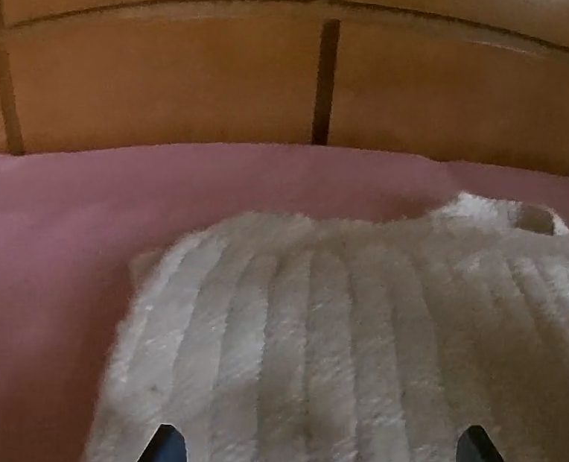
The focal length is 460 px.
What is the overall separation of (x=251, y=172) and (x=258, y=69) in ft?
0.39

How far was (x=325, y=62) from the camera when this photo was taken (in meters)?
0.46

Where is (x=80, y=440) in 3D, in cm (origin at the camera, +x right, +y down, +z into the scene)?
(-10.2, 9.6, 18.9)

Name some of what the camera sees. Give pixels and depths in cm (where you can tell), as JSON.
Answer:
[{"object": "small white ribbed knit sweater", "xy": [397, 371]}, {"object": "wooden panelled headboard", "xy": [322, 6], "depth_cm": 42.8}]

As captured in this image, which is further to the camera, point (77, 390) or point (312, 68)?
point (312, 68)

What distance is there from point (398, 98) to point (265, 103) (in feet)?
0.47

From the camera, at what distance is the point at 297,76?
0.47 metres

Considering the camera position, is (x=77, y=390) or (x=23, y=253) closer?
(x=77, y=390)

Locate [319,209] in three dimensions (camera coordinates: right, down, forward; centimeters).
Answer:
(2.8, -1.8, 37.8)

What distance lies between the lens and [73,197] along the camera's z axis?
0.38 metres

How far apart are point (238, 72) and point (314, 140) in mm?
113

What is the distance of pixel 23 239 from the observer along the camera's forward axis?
0.33 metres

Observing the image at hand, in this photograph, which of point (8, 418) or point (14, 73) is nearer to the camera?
point (8, 418)

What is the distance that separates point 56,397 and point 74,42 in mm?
376

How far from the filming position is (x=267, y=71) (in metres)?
0.46

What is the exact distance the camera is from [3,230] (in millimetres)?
338

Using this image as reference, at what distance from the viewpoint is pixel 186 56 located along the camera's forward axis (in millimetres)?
449

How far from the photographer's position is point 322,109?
0.49 metres
